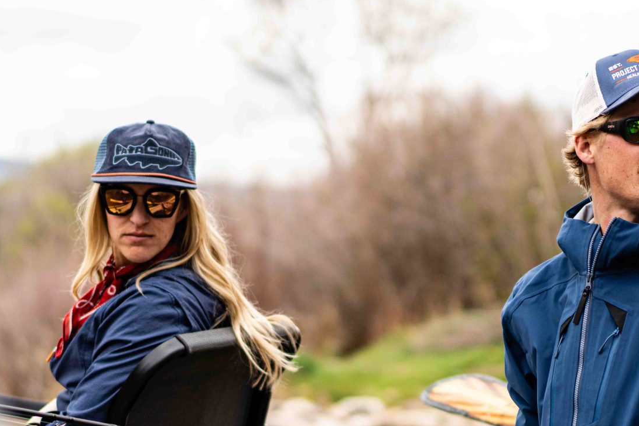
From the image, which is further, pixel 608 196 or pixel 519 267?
pixel 519 267

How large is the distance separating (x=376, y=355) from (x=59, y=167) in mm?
7814

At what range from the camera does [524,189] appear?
1454 centimetres

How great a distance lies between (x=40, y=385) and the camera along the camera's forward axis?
39.4 ft

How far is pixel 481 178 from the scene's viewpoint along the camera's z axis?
1518cm

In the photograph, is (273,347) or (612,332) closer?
(612,332)

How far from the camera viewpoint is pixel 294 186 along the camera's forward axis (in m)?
17.1

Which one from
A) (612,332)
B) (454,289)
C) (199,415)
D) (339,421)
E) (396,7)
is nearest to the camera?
(612,332)

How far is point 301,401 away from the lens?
13863 mm

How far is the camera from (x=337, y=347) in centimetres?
1596

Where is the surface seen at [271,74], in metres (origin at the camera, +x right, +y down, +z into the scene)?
(-0.90, -2.64, 23.84)

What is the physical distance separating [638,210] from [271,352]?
1.19 m

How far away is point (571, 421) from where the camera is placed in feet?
8.74

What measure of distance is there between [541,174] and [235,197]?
4731mm

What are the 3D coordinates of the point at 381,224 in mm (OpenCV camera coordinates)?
(807, 146, 15918)

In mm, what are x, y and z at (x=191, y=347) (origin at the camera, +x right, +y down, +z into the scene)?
(-335, 352, 3226)

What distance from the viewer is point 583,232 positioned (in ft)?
9.13

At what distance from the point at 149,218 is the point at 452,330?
36.8 feet

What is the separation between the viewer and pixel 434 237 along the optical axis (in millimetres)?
15569

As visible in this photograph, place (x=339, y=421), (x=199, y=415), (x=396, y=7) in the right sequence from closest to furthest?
(x=199, y=415) < (x=339, y=421) < (x=396, y=7)

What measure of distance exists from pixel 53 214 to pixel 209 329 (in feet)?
49.1

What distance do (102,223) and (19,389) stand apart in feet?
31.3

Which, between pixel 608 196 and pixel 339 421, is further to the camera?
pixel 339 421
